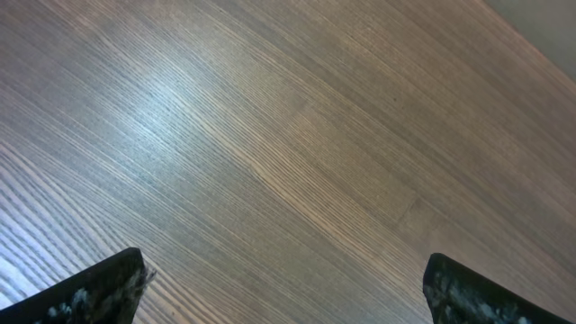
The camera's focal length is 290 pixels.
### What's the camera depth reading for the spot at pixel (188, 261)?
274 millimeters

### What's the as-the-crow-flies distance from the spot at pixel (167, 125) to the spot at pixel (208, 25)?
119 millimeters

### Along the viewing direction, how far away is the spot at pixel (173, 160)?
286 millimeters

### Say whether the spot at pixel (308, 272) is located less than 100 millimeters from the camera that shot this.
nope

